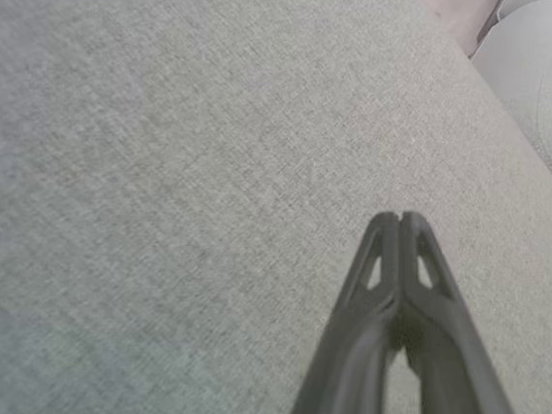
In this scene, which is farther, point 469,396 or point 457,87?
point 457,87

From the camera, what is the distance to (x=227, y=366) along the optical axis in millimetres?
140

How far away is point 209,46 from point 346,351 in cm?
14.1

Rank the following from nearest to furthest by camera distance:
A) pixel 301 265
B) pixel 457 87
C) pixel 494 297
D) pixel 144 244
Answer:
pixel 144 244 → pixel 301 265 → pixel 494 297 → pixel 457 87

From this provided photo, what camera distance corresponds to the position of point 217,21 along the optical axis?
189mm

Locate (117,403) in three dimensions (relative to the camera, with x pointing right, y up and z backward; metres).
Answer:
(-0.036, -0.046, -0.125)

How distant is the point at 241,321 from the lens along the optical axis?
5.78 inches

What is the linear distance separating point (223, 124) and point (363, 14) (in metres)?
0.14

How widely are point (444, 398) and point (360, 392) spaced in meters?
0.01

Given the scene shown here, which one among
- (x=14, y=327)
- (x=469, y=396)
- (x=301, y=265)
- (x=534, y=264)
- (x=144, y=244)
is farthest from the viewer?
(x=534, y=264)

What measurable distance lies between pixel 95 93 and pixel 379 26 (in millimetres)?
178

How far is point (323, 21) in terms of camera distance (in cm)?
23.3

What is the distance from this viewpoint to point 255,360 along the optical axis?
0.14 m

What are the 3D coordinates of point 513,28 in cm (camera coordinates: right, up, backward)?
(59.5, 45.8, -110.0)

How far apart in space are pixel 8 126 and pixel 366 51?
169 millimetres

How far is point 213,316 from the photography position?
0.469ft

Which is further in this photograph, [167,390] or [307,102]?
[307,102]

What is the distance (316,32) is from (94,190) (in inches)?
5.22

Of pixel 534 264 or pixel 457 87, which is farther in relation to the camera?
pixel 457 87

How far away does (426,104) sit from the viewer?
0.26 meters

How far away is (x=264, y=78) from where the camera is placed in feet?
0.63

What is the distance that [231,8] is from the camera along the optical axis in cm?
19.7

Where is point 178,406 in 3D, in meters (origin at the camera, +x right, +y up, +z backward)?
(-0.024, -0.050, -0.131)
